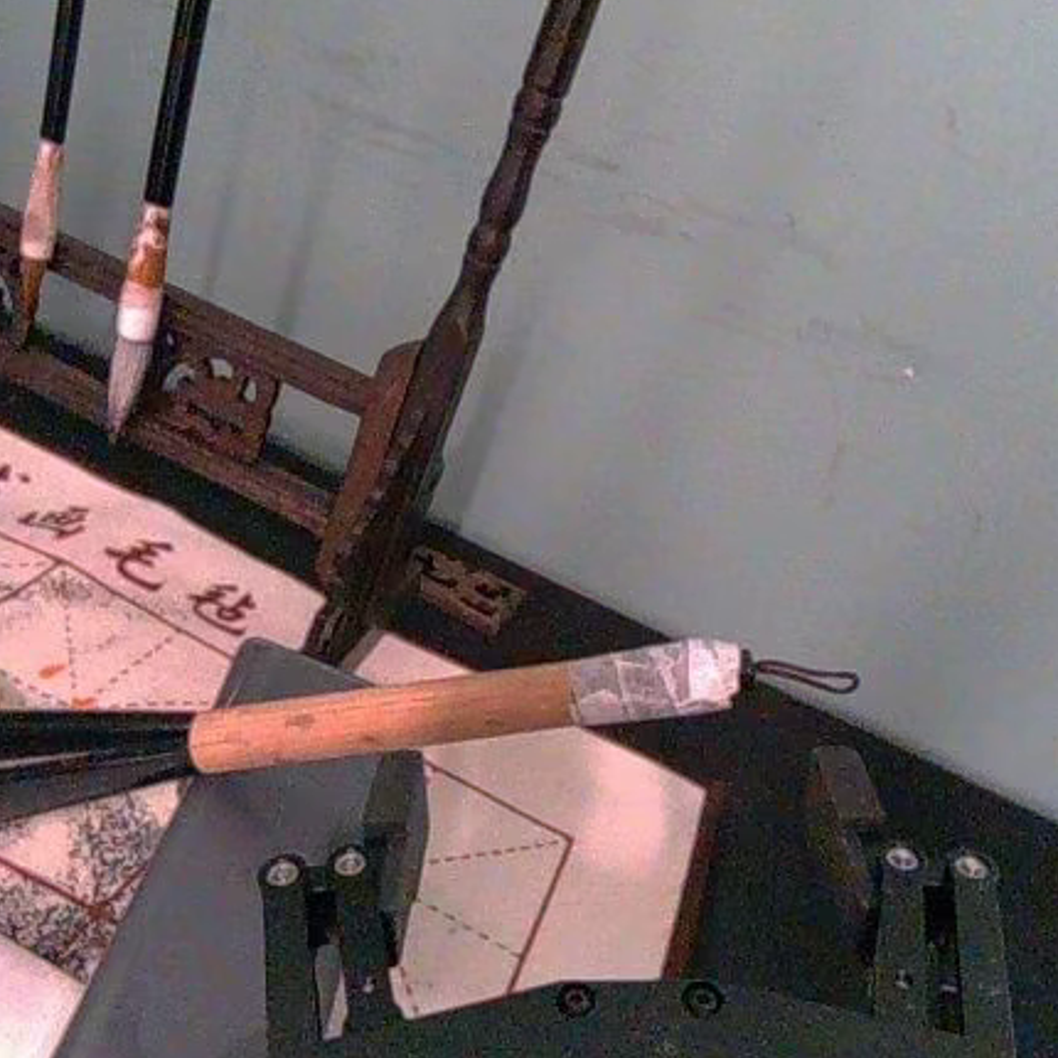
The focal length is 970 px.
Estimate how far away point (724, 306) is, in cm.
39.6
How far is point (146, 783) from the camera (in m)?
0.21
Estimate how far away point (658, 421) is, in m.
0.42
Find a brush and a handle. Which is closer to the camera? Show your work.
Brush: pixel (141, 301), depth ≈ 30.5 cm
Handle: pixel (675, 680), depth ≈ 18.9 cm
Compare the depths: 18.9 < 30.5
Answer: handle
